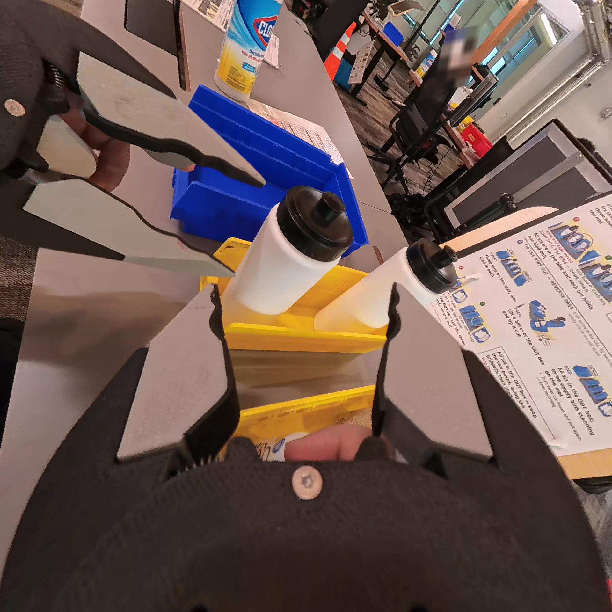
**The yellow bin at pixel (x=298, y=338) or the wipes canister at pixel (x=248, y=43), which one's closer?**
the yellow bin

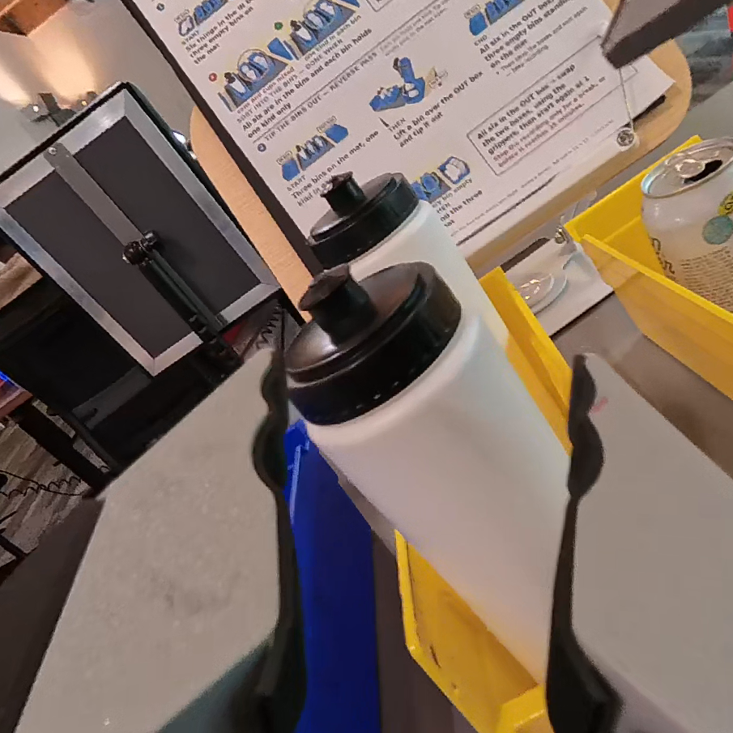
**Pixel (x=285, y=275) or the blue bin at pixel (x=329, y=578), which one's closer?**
the blue bin at pixel (x=329, y=578)

